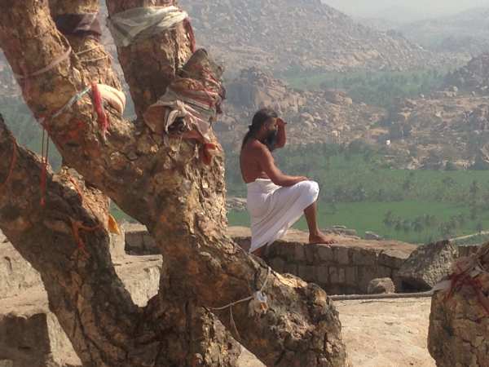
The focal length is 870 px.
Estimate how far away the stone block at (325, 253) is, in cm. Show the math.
Endpoints: (325, 244), (325, 261)
Physical size ~ 18.0 cm
Size in the image = 261 - 244 = 17 px
Depth = focal length * physical size / size in the image = 870 * 18.0 / 17 = 921.2 cm
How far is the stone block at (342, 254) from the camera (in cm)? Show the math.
Endpoints: (341, 246), (341, 264)
Physical size ~ 18.5 cm
Size in the image = 264 - 246 = 18 px
Depth = focal length * physical size / size in the image = 870 * 18.5 / 18 = 894.2 cm
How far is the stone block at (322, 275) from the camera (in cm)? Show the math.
Endpoints: (322, 265), (324, 284)
Physical size ~ 20.0 cm
Size in the image = sqrt((324 - 322)**2 + (284 - 265)**2) = 19 px
Depth = focal length * physical size / size in the image = 870 * 20.0 / 19 = 915.8 cm
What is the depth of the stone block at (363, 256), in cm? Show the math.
Endpoints: (351, 254), (377, 258)
Physical size ~ 26.9 cm
Size in the image = sqrt((377 - 351)**2 + (258 - 254)**2) = 26 px
Depth = focal length * physical size / size in the image = 870 * 26.9 / 26 = 900.1 cm
